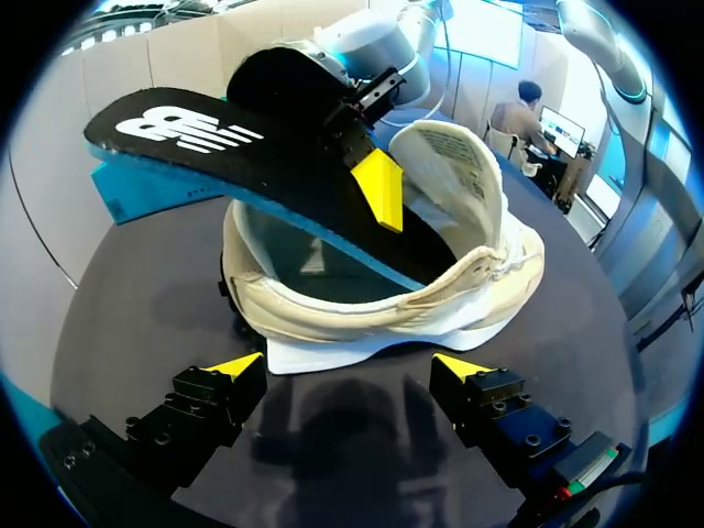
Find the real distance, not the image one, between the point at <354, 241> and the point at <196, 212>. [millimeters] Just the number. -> 326
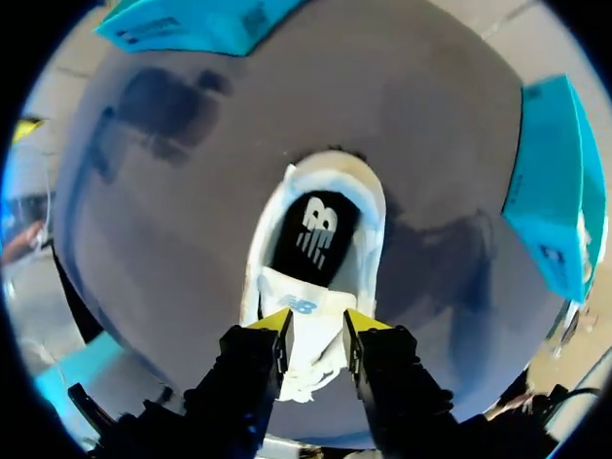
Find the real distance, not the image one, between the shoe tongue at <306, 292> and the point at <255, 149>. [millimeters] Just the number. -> 158
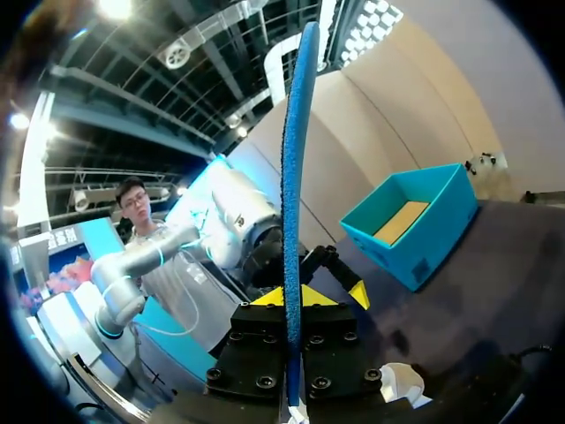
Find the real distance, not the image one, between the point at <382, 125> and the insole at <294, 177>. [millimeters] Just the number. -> 2108
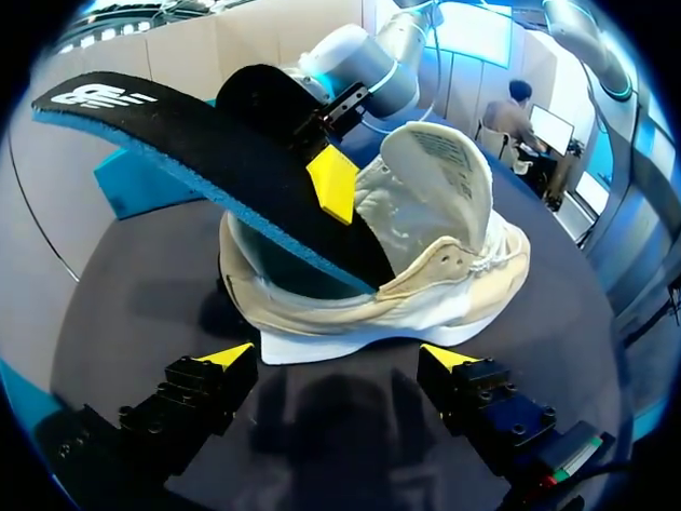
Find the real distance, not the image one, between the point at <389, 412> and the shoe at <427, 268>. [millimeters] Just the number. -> 114
